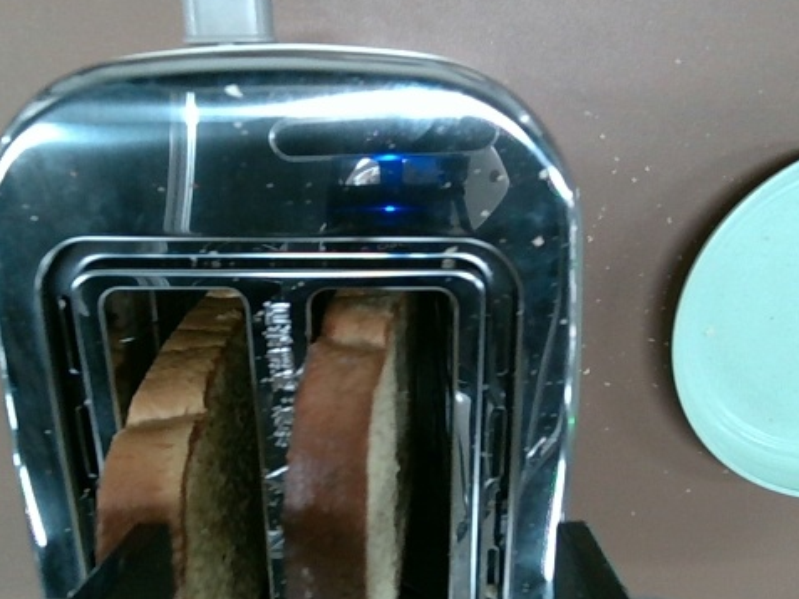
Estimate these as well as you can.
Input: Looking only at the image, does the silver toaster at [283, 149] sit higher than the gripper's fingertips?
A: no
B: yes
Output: B
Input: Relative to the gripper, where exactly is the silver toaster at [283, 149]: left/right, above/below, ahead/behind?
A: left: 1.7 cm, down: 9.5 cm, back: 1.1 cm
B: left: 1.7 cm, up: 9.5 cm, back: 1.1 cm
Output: B
